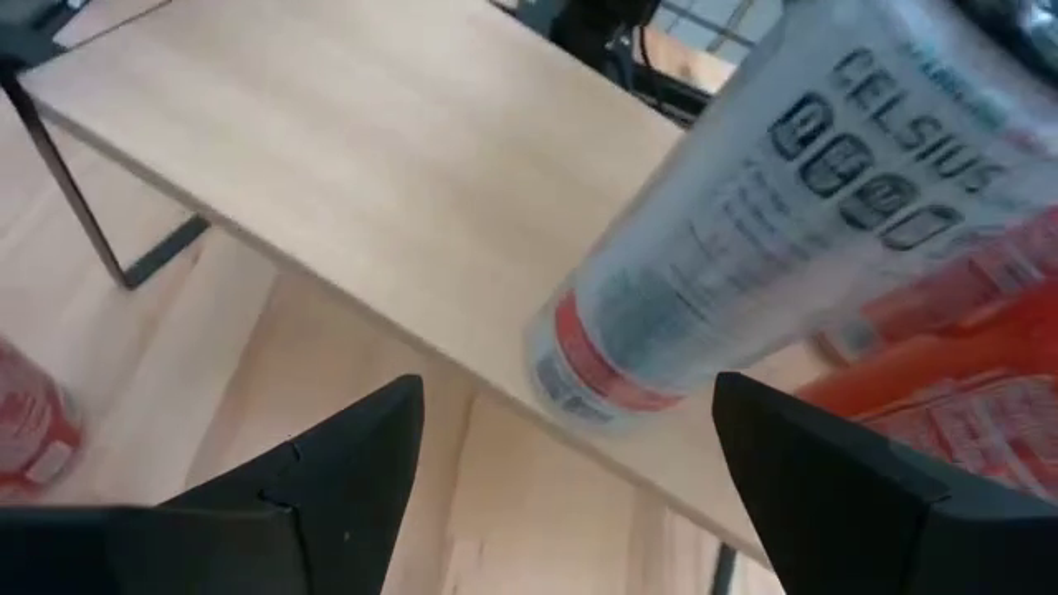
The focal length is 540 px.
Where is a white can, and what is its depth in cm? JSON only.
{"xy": [865, 157], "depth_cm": 9.5}
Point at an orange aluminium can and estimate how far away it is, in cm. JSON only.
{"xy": [38, 414], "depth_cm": 21.9}
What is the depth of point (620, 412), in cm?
18.7
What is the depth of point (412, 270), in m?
0.203
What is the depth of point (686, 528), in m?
0.348
